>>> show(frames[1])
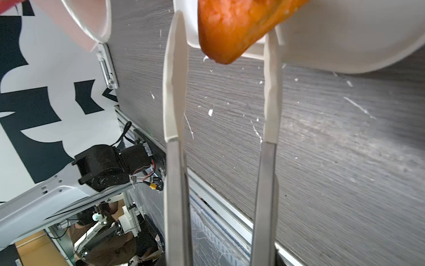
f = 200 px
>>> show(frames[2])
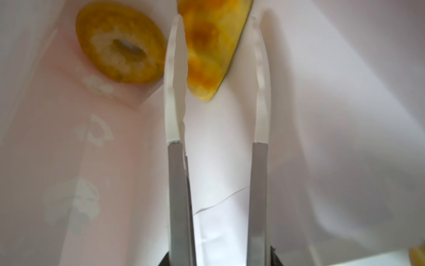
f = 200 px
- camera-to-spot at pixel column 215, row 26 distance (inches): 5.7
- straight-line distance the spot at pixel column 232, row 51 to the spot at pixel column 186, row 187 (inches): 4.3
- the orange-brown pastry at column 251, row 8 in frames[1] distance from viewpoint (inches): 3.4
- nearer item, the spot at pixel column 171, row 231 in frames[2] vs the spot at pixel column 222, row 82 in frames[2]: spot at pixel column 171, row 231 in frames[2]
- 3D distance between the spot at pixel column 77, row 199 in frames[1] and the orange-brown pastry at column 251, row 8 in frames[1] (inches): 20.1
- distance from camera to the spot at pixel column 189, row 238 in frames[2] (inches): 3.0
